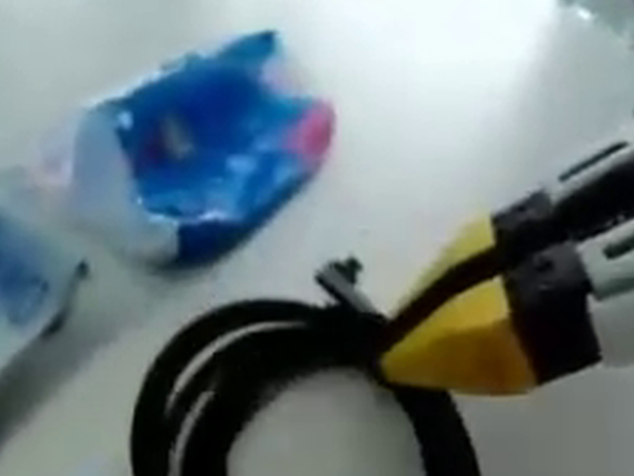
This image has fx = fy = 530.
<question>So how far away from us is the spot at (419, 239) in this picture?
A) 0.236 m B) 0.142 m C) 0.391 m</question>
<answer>A)</answer>
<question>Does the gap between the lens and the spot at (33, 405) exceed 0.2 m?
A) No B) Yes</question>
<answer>A)</answer>
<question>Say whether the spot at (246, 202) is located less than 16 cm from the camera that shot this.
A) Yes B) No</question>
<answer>B)</answer>
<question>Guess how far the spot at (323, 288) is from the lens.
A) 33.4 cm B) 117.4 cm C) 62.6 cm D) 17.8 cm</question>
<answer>D)</answer>
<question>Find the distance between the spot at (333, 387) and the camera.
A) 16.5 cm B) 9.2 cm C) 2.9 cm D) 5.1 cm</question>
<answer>A)</answer>
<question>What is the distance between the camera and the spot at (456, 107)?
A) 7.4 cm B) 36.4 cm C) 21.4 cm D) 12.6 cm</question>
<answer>B)</answer>
